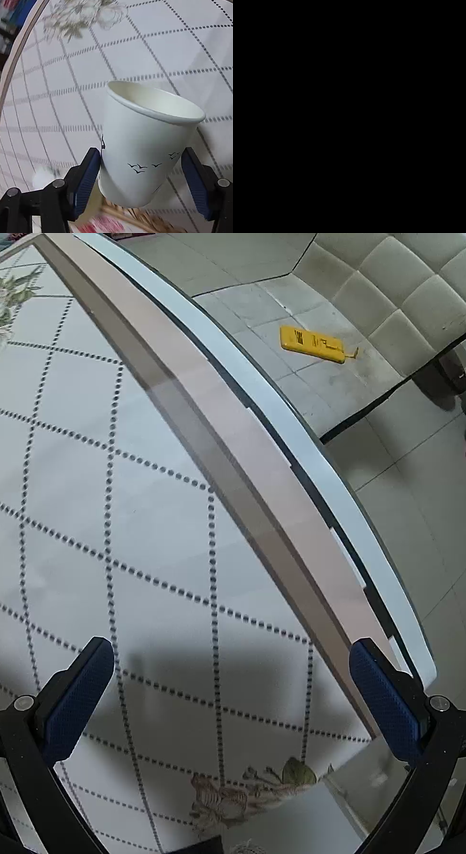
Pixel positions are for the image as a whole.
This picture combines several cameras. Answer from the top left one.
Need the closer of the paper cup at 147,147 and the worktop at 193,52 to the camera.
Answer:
The paper cup
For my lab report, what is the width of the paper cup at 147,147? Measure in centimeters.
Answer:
5.1 centimeters
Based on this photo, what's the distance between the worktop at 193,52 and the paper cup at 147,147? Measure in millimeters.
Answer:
142 millimeters
